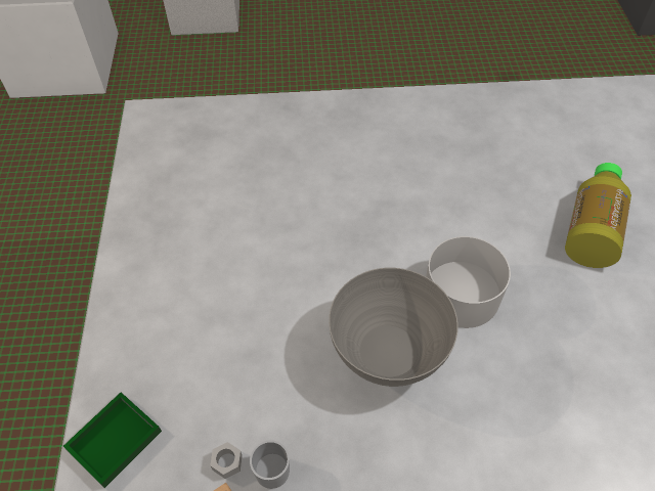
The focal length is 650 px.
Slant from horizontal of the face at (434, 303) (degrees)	70
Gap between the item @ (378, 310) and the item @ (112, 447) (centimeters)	18.0
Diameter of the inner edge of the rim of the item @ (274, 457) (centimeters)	3.1
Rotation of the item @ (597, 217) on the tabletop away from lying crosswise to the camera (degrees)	68
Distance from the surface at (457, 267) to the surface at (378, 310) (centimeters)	11.0
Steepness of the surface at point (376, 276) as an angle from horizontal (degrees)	80
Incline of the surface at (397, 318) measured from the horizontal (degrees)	48
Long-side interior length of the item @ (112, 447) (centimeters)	6.1
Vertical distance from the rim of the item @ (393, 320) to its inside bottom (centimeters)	6.1
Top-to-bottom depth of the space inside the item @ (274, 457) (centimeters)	2.7
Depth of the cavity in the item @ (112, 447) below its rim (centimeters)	0.8
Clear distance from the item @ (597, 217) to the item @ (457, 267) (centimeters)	8.3
